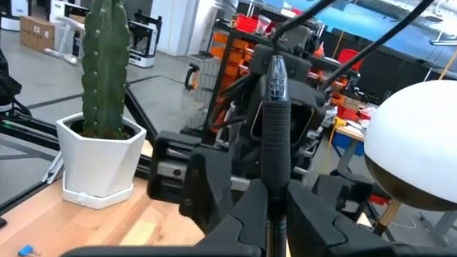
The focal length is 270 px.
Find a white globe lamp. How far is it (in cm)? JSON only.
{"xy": [437, 135], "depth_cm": 34.7}
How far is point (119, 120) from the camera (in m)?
0.474
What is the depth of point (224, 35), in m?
2.531
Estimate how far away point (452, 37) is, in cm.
414.7
